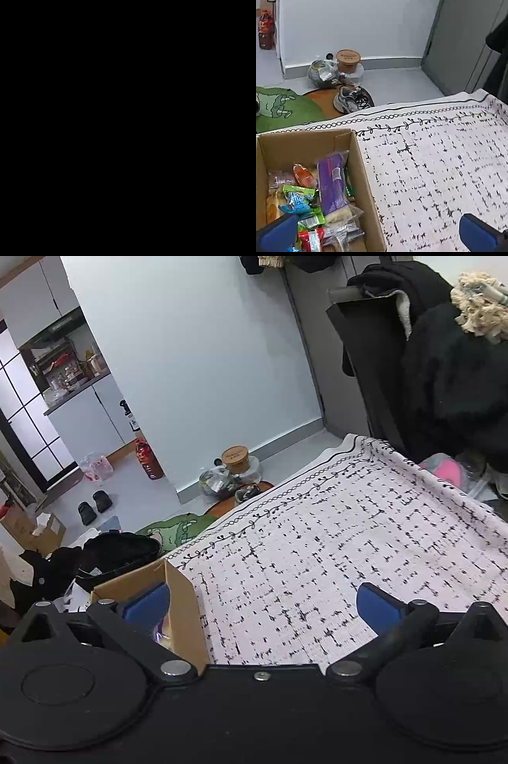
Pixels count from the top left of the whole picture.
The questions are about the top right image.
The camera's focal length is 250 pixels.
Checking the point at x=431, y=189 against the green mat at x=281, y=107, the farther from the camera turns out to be the green mat at x=281, y=107.
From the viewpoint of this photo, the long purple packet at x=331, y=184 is 335mm away.
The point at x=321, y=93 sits 1270mm from the camera.
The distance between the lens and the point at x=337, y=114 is 1175mm.
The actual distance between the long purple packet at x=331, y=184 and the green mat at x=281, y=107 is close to 942mm.
